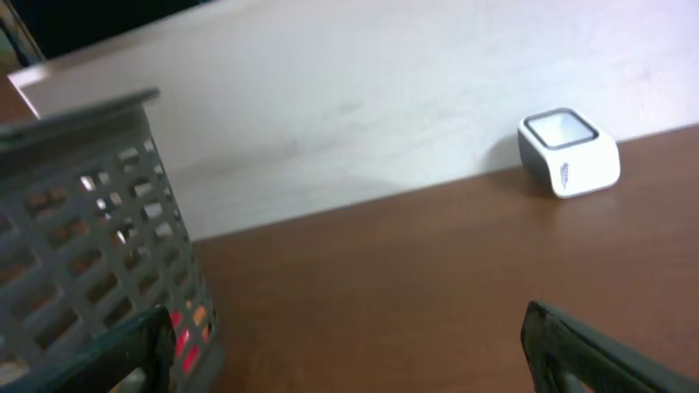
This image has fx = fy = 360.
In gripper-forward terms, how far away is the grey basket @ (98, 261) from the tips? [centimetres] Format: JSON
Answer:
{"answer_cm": 13.8}
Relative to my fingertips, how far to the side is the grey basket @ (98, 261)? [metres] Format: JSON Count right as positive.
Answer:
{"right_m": -0.183}
